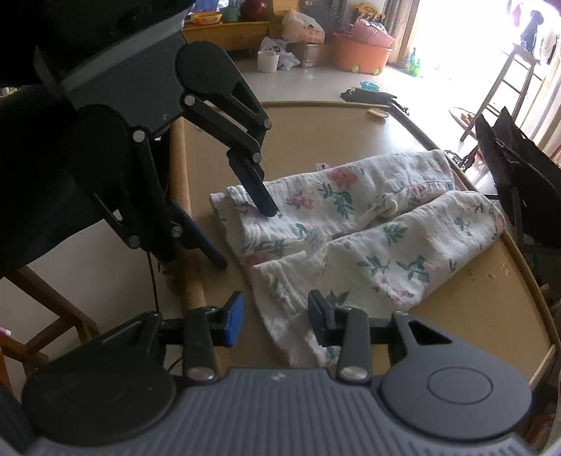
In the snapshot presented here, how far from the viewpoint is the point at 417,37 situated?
6.568 ft

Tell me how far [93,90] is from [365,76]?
2.344 meters

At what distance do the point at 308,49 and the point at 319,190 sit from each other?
78.78 inches

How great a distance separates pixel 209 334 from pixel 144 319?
0.026 metres

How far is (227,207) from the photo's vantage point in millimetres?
211

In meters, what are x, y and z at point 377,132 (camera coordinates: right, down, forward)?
(0.151, -0.157, 0.354)

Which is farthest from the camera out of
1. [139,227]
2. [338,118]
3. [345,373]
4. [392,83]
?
[392,83]

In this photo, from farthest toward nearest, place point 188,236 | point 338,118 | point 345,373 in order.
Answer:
point 338,118 > point 188,236 > point 345,373

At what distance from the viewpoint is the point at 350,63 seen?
5.897 ft

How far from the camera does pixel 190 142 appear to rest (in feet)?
0.943

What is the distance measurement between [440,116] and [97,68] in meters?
2.226

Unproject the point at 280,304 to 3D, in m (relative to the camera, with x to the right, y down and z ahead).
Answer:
(0.002, 0.045, 0.167)

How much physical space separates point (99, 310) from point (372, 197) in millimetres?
799

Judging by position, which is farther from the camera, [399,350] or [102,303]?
[102,303]

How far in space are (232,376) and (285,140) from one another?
29.6 cm

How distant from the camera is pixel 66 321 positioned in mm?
436

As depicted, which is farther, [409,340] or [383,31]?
[383,31]

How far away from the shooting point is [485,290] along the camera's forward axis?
0.685 feet

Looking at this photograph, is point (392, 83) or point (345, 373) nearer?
point (345, 373)

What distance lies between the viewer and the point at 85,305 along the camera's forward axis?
25.08 inches

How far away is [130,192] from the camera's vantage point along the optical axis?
133 mm

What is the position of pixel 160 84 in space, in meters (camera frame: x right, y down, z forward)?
(-0.072, -0.093, 0.129)

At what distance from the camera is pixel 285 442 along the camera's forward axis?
35mm
